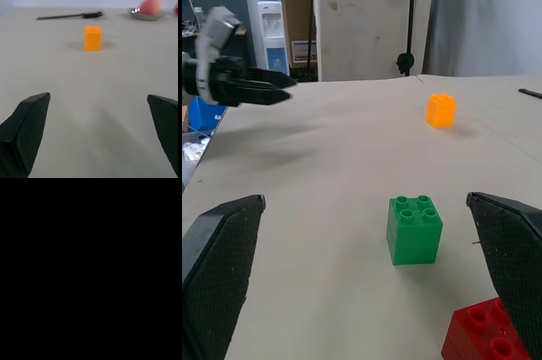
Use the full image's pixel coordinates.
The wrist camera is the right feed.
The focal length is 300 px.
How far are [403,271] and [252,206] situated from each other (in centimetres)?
14.9

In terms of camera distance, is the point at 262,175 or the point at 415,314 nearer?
the point at 415,314

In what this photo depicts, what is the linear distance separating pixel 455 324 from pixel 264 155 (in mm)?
283

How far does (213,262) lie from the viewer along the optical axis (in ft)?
0.214

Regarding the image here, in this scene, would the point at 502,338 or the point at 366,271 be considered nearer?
the point at 502,338

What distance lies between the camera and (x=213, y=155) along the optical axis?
0.348 metres

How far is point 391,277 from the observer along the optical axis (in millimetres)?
207

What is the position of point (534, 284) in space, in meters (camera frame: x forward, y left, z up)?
(0.070, -0.041, -0.025)

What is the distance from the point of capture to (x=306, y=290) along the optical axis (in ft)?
0.639

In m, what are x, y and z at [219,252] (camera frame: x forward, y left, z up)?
(0.068, 0.034, -0.017)

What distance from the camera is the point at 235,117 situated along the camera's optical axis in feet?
1.496

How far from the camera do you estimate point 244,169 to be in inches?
12.77

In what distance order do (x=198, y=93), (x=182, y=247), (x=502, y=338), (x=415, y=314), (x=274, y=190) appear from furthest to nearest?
1. (x=198, y=93)
2. (x=274, y=190)
3. (x=415, y=314)
4. (x=502, y=338)
5. (x=182, y=247)

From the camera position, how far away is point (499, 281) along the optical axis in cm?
8.5

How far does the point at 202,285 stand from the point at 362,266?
0.163 metres

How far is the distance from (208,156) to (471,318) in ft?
1.071

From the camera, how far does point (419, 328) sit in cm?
17.4
